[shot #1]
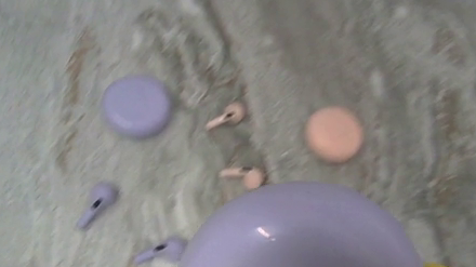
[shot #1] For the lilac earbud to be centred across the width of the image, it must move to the right.
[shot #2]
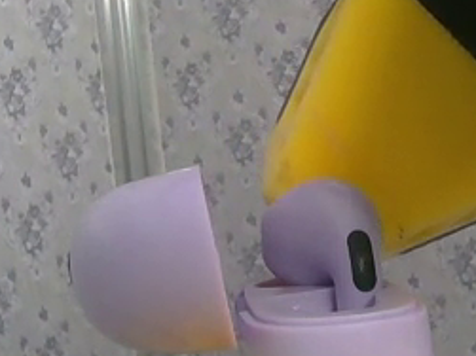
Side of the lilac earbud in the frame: right.
